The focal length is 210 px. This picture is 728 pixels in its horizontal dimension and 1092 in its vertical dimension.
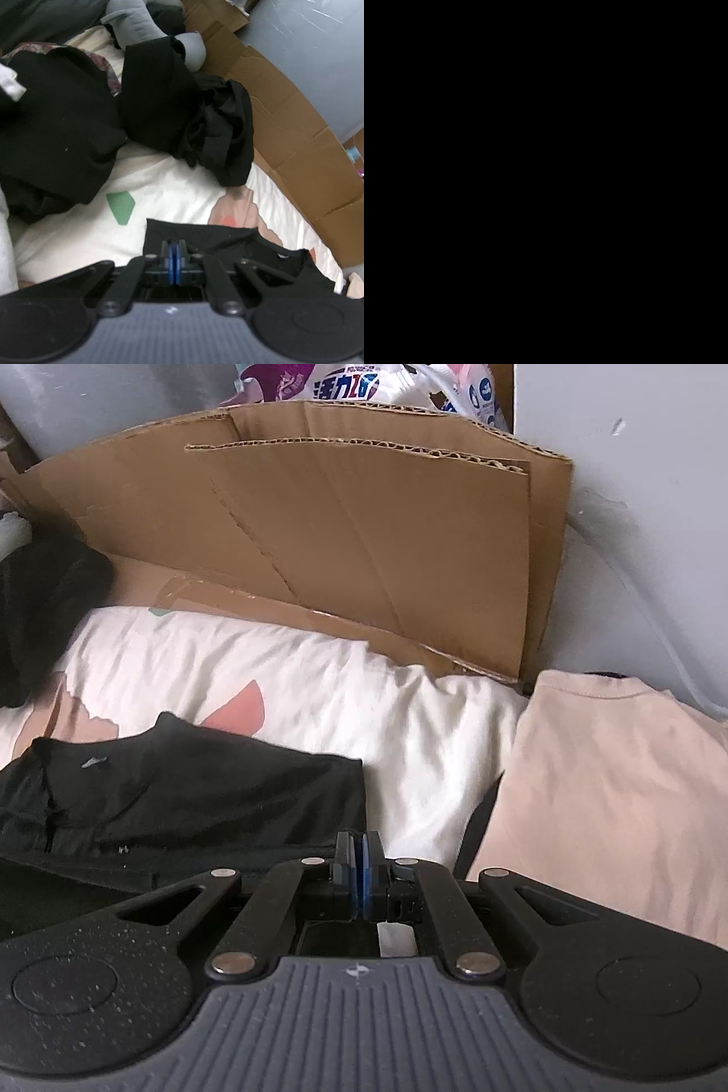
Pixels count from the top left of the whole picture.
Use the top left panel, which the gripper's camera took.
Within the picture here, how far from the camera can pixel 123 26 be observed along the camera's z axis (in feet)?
1.101

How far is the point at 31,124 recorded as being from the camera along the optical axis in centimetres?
17.9

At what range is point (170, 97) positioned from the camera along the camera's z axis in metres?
0.282

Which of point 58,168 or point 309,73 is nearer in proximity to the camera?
point 58,168

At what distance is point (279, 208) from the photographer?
1.553 ft

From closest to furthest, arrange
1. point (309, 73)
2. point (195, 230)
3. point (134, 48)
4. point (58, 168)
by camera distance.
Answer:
point (58, 168) → point (134, 48) → point (195, 230) → point (309, 73)

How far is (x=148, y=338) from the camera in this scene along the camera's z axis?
4.2 centimetres

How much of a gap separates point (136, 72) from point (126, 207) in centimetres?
19.8

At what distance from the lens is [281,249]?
1.305 ft

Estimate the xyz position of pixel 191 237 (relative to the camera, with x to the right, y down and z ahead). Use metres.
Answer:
(0.015, 0.084, 0.305)

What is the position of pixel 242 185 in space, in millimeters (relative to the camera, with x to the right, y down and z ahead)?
(132, 8, 433)

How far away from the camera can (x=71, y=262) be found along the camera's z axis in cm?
22.0

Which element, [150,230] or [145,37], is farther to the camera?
[145,37]

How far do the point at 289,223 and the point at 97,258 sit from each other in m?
0.443

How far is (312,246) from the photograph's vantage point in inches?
18.32

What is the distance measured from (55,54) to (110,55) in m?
0.198

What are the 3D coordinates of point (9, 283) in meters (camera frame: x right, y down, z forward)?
(-0.156, 0.089, 0.120)

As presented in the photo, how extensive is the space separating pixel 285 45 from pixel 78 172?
58.4 cm

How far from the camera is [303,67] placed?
41.8 centimetres

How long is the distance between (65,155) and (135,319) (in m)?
0.196

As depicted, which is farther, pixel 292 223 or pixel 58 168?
pixel 292 223

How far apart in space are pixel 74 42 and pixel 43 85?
234 mm

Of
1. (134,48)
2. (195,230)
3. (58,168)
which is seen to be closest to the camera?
(58,168)
